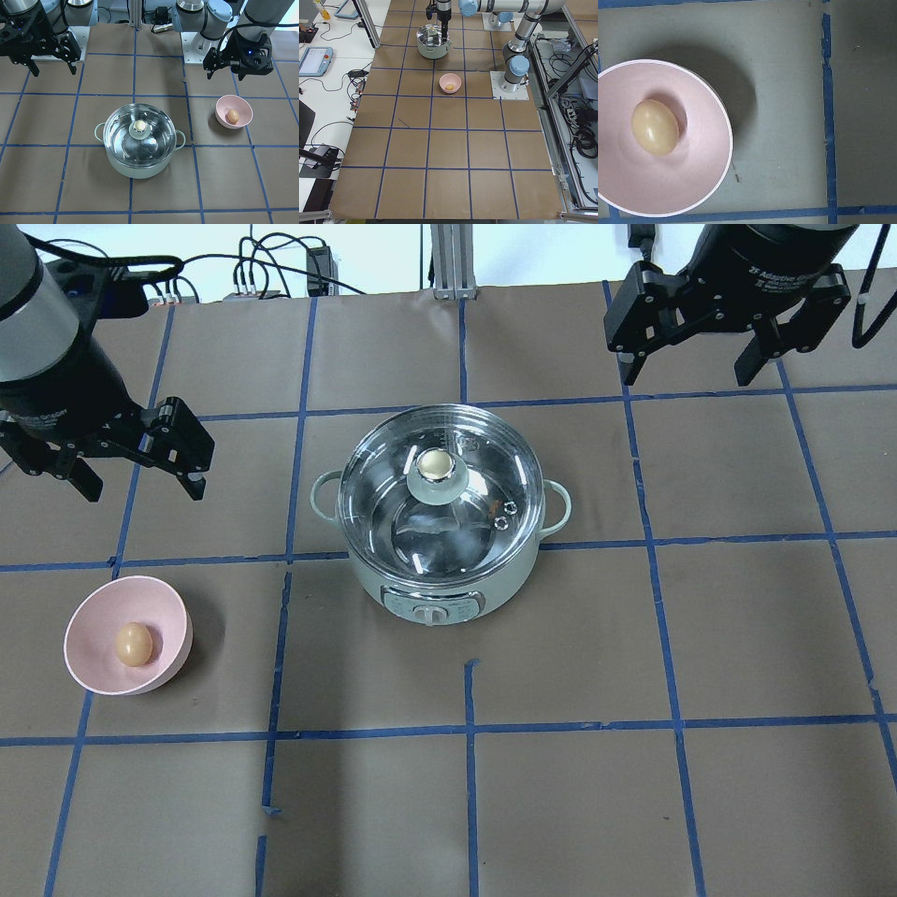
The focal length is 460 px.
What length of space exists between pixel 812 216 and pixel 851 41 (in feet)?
0.646

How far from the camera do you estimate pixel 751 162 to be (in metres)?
0.498

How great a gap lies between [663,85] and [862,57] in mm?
206

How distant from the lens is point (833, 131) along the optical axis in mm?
480

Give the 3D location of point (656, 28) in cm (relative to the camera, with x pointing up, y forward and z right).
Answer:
(8.5, 47.3, -9.2)

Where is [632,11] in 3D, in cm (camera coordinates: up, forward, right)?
(10.2, 47.1, -11.6)

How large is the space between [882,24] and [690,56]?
0.199 metres

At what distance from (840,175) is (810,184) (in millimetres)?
35

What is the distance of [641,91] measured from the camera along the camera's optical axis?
1.561 ft

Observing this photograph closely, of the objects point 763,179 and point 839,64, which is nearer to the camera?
point 839,64

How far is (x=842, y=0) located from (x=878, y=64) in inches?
2.98

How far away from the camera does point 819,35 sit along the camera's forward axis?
0.457m

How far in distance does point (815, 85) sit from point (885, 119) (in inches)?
3.27

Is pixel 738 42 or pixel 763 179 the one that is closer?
pixel 738 42

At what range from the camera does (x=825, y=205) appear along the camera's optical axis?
19.76 inches

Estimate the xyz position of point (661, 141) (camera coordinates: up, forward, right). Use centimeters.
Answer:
(-2.9, 46.1, -8.4)

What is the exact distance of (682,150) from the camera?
490mm

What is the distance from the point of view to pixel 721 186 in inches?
20.03

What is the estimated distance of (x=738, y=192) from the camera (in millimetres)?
509

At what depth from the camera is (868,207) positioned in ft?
1.633

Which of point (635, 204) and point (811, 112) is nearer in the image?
point (635, 204)
